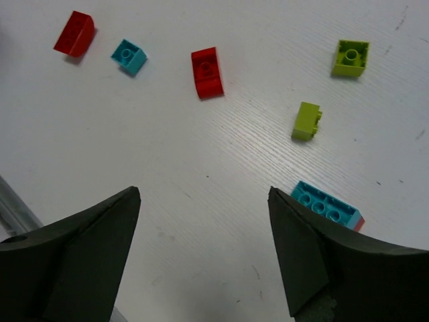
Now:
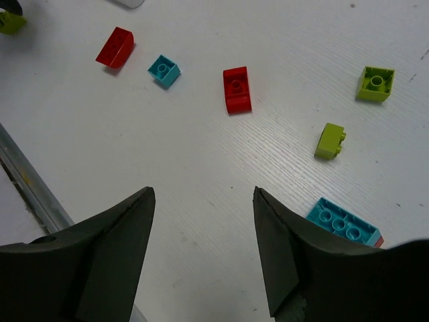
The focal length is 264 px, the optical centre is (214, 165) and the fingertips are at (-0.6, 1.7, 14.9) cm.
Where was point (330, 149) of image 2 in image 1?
[307, 129]
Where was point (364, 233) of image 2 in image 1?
[344, 215]
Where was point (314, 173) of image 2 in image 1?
[292, 156]
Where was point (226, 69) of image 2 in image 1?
[194, 51]
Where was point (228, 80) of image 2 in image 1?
[196, 62]
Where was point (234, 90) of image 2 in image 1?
[204, 73]
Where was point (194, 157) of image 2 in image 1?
[167, 147]
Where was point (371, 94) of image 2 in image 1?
[346, 69]
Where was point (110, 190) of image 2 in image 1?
[80, 188]
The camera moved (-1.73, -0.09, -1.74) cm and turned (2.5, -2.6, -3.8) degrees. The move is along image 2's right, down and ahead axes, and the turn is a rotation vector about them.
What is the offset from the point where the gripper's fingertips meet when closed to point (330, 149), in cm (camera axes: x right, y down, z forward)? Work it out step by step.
Match in image 1: (307, 129)
Lens distortion: small
Without the rotation = (307, 129) rotated by (-2.5, 2.6, 3.8) degrees = (322, 147)
Disparity in x = 322 - 330 = -8 px, too small to triangulate
Estimated depth ≈ 28.4 cm
Right of the camera = (x - centre x) * depth / focal length = (330 - 214) * 28.4 / 264 = 12.5 cm
Down from the camera = (y - centre y) * depth / focal length = (149 - 165) * 28.4 / 264 = -1.7 cm
Offset = (right, down, depth) - fingertips = (12.5, -1.7, 28.4) - (-0.6, 1.7, 14.9) = (13.1, -3.4, 13.5) cm
Between the fingers? no
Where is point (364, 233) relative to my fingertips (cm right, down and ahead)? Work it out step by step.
Match in image 1: (344, 215)
Lens distortion: small
Without the rotation = (344, 215) rotated by (-2.5, 2.6, 3.8) degrees = (356, 238)
Disparity in x = 356 - 364 = -8 px, too small to triangulate
Estimated depth ≈ 25.2 cm
Right of the camera ≈ 14.5 cm
Down from the camera ≈ 6.7 cm
Offset = (right, down, depth) - fingertips = (14.5, 6.7, 25.2) - (-0.6, 1.7, 14.9) = (15.1, 5.0, 10.3) cm
Between the fingers? no
